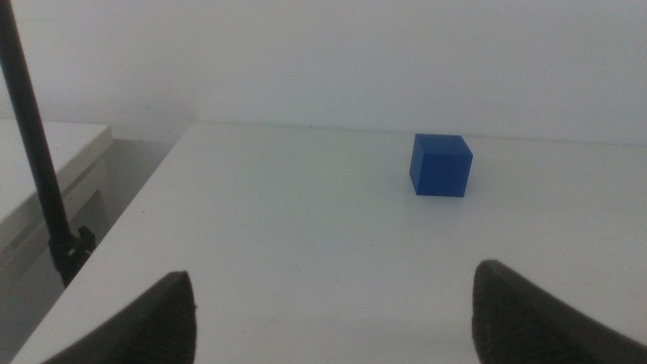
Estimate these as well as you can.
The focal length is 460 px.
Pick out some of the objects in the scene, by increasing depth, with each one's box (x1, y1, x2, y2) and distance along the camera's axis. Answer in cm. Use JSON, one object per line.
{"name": "blue cube", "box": [409, 133, 473, 197], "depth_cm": 46.9}
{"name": "black metal pole", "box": [0, 0, 94, 286], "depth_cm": 47.9}

